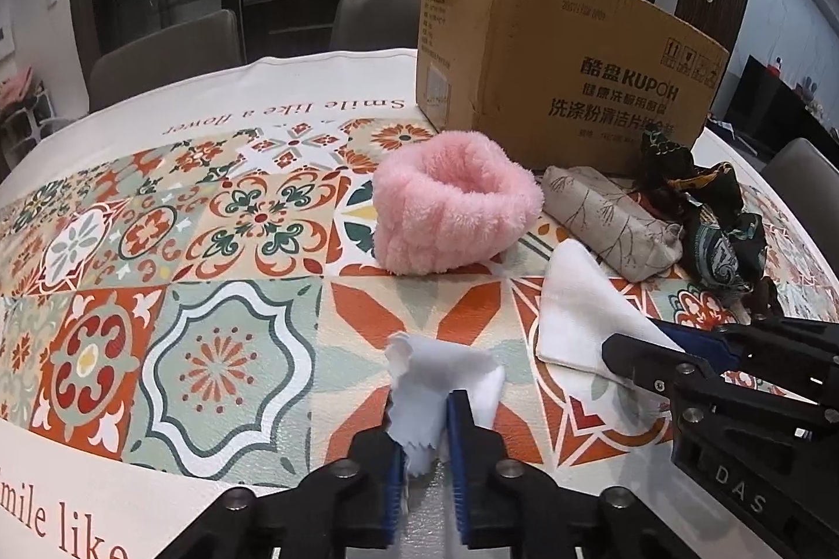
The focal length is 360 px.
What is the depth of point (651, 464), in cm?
12.3
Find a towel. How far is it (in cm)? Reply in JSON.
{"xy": [582, 310], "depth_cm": 15.8}
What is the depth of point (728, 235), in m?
0.174
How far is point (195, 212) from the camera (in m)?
0.196
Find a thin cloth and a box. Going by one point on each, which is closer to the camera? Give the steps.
Thin cloth: pixel (431, 380), depth ≈ 10.7 cm
Box: pixel (571, 89), depth ≈ 18.4 cm
Compare the depths: 10.7 < 18.4
Closer: thin cloth
